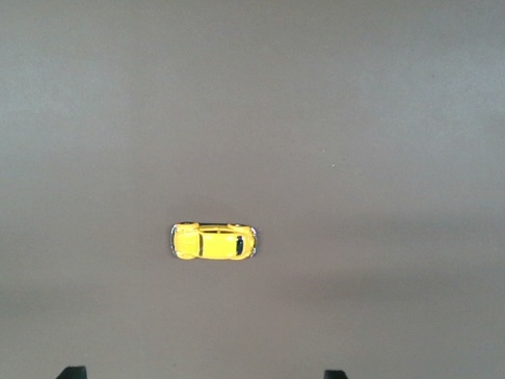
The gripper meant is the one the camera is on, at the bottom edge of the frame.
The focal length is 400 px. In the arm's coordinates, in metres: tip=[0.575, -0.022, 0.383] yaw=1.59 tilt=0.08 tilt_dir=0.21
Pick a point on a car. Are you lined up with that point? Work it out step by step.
Car: at (213, 242)
Spot straight below the gripper: (219, 222)
Gap right in the image ≈ -0.007 m
Gap up in the image ≈ -0.021 m
Image right, in the arm's axes = (cos(yaw), sin(yaw)) = (cos(1.59), sin(1.59)) = (-0.019, 1.000)
Image up, in the arm's axes = (-sin(yaw), cos(yaw)) = (-1.000, -0.019)
Move = gap right · image right + gap up · image up = -0.007 · (-0.019, 1.000) + (-0.021) · (-1.000, -0.019) = (0.021, -0.007) m
New position = tip + move = (0.575, -0.022) + (0.021, -0.007) = (0.596, -0.029) m
Distance to move = √(0.021² + (-0.007)²) = 0.022 m
Lined up (within 0.02 m)? 0.022 ≥ 0.02, so no
